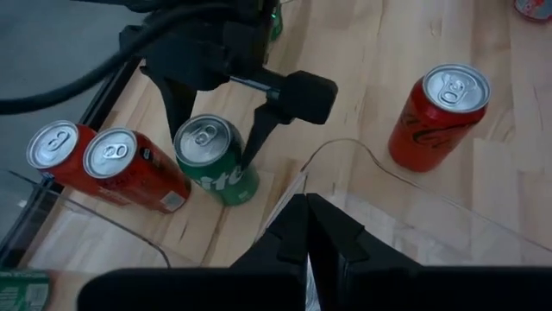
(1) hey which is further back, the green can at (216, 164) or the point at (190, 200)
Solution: The point at (190, 200).
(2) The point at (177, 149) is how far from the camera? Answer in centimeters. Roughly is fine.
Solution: 26 centimeters.
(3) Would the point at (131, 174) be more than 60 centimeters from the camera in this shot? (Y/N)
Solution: N.
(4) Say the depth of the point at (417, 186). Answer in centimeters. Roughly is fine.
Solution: 34 centimeters.
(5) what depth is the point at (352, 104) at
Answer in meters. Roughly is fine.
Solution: 0.39 meters.
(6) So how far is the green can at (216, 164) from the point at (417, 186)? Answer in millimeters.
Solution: 239 millimeters.
